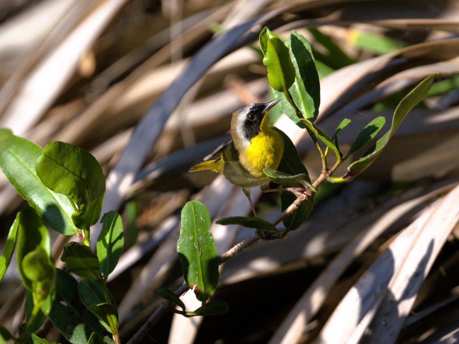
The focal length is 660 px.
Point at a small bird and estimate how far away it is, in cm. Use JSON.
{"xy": [247, 149], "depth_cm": 49.5}
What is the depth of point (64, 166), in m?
0.34
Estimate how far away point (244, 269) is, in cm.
60.1
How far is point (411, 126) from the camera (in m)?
0.64
